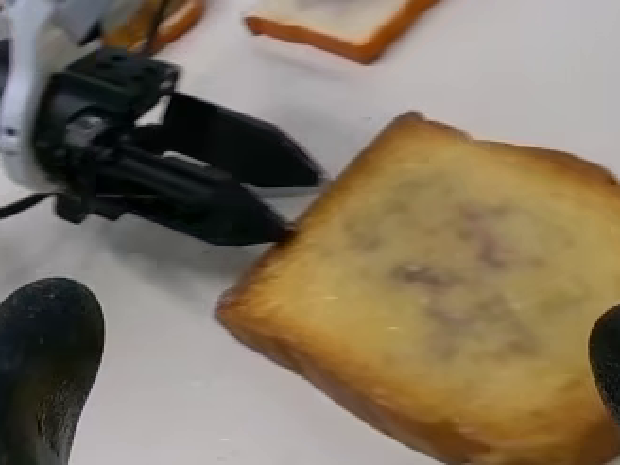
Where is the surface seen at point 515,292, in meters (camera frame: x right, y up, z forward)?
(0.060, -0.018, 0.221)

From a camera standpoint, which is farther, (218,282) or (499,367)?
(218,282)

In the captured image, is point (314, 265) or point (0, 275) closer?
point (314, 265)

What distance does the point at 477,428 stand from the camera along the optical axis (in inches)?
7.69

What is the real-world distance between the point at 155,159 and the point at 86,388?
0.580 feet

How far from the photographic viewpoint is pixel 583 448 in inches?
7.30

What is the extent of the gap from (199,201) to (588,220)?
0.126 meters

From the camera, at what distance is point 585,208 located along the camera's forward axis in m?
0.232

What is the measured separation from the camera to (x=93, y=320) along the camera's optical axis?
9.6 centimetres

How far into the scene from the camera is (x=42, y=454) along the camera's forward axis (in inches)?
3.01

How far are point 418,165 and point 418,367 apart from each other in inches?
3.38

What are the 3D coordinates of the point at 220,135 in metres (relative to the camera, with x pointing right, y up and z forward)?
(-0.037, 0.040, 0.311)

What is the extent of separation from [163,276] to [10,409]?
240mm

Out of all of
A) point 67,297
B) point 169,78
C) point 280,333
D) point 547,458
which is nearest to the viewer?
point 67,297

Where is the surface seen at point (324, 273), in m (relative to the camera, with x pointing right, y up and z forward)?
(0.005, -0.014, 0.253)

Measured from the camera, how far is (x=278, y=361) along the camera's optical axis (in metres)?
0.253

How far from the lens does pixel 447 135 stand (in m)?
0.278

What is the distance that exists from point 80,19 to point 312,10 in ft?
0.587

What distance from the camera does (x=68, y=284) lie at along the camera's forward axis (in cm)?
9.6

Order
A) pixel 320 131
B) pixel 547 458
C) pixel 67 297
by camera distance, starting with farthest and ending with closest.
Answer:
pixel 320 131
pixel 547 458
pixel 67 297

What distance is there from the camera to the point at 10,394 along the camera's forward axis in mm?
71

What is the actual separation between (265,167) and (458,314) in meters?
0.119

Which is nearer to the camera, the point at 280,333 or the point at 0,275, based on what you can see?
the point at 280,333
